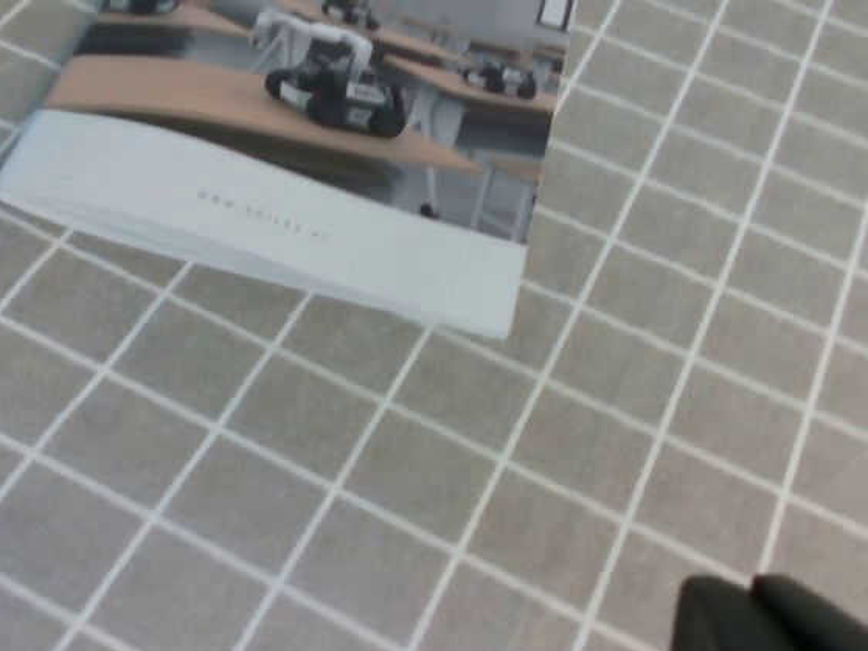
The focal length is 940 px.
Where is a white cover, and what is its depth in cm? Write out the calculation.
Position in the image: (148, 187)
Endpoints: (15, 149), (515, 292)
Span in the image = √((515 - 15)² + (292 - 149)²) = 520 px
True span ≈ 20.7 cm
Depth = focal length · true span / span in the image = 940 · 20.7 / 520 = 37.4 cm
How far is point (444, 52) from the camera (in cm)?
43.8
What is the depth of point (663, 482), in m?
0.347
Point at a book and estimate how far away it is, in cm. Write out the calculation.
Position in the image: (337, 148)
Endpoints: (60, 79), (540, 174)
Span in the image = √((540 - 60)² + (174 - 79)²) = 489 px
True span ≈ 20.7 cm
Depth = focal length · true span / span in the image = 940 · 20.7 / 489 = 39.8 cm
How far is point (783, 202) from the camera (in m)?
0.423
